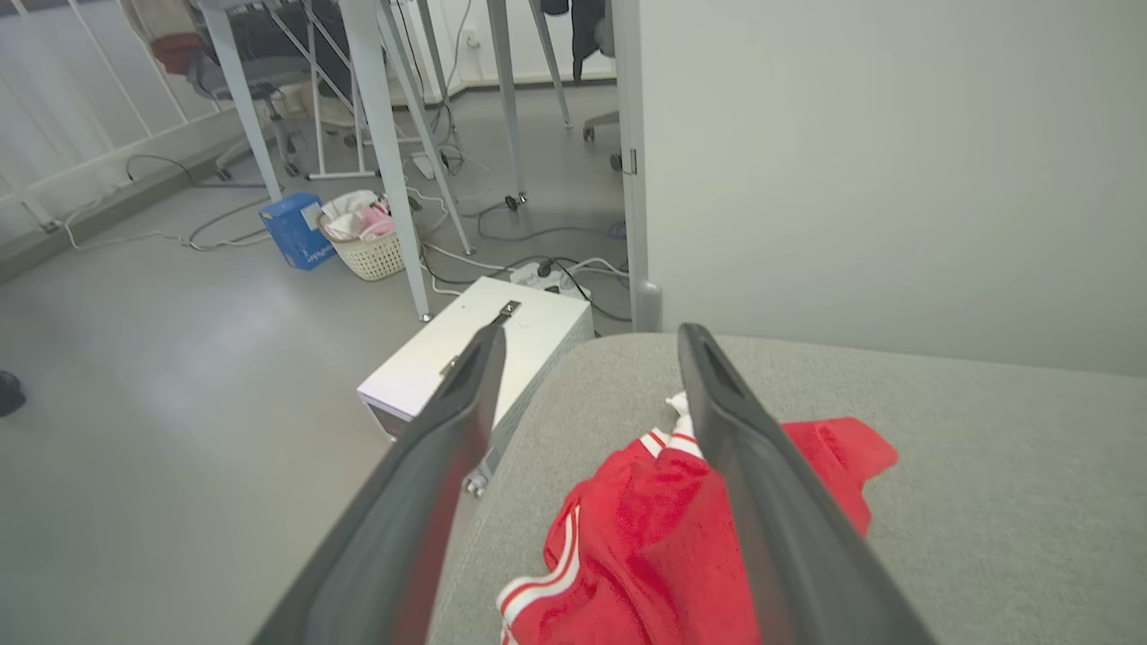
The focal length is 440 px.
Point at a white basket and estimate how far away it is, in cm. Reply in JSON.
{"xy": [372, 258], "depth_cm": 120.0}
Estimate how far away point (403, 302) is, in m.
1.165
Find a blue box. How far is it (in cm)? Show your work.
Pixel: (292, 213)
Endpoints: (285, 197), (318, 264)
Size in the image = sqrt((318 - 285)^2 + (264 - 197)^2) = 75 px
True size ≈ 21.4 cm
Distance = focal length * true size / size in the image = 440 * 21.4 / 75 = 125.5 cm
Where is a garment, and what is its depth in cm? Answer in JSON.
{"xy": [642, 585], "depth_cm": 19.4}
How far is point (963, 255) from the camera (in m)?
0.486
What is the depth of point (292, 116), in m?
2.116
